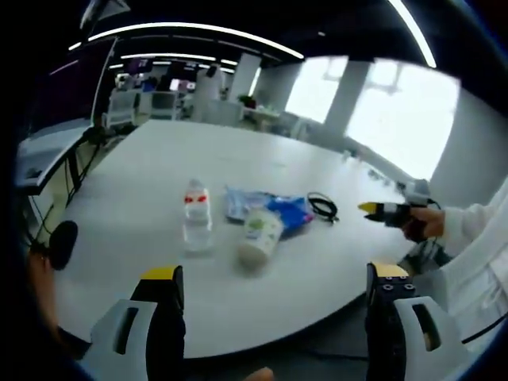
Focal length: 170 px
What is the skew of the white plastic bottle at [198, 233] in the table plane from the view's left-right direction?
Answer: 75°
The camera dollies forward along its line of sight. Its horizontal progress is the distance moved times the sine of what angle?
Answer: 60°
